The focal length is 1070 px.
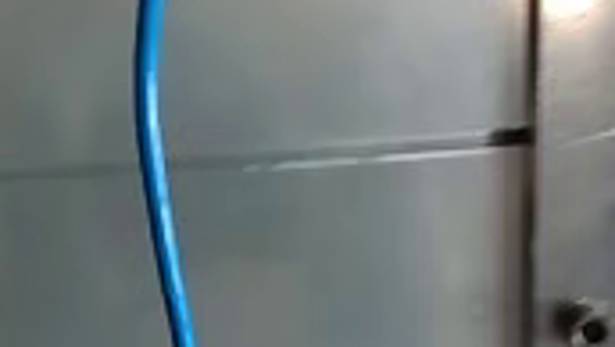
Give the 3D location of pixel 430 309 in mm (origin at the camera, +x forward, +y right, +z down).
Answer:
(235, 27, 29)

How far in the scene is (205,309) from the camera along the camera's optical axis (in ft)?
0.75

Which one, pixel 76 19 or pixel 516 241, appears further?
pixel 516 241

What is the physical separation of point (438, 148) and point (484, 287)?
3.3cm

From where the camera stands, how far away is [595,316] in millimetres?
231

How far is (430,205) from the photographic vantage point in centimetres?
22.9

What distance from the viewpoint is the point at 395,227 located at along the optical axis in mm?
229

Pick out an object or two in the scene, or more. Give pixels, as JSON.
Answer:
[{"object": "blue cable", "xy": [148, 105]}]

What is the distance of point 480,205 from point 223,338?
0.06 meters

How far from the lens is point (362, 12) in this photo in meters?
0.22

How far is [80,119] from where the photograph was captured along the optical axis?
0.708ft

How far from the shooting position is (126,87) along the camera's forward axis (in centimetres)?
21.5

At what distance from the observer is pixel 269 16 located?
216mm

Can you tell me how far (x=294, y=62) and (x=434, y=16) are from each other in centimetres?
2.9

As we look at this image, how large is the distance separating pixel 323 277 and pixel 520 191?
0.04m

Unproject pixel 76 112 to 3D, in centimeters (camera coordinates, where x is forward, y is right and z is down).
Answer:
(21.5, -4.6, -1.2)
